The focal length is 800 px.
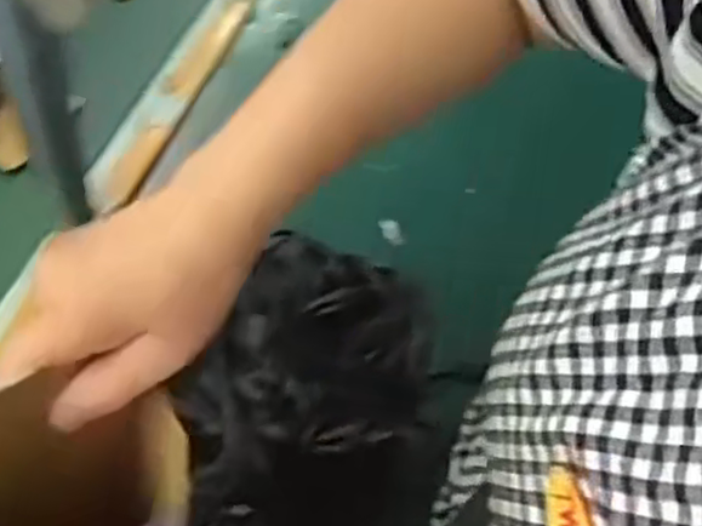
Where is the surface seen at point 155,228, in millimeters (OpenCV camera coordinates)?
(-77, -13, 306)

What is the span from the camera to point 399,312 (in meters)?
0.655

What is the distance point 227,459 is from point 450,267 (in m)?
0.270

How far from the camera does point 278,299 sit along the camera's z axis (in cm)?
62.0

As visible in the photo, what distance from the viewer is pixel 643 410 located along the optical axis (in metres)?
0.248

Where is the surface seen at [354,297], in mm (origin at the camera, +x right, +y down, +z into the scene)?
(0, 26, 643)

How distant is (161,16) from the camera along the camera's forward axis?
2.621 ft

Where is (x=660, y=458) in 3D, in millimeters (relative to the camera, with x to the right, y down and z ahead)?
(79, 50, 236)

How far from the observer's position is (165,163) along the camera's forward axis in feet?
2.293

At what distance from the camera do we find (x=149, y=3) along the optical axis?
0.785 meters

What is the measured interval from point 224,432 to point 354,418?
0.093 metres

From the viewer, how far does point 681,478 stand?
0.742ft

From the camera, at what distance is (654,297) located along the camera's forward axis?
0.831 feet

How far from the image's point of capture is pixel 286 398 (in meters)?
0.587

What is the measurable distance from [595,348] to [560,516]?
55 millimetres

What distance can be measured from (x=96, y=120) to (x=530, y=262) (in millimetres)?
463

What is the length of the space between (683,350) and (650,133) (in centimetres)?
8.6
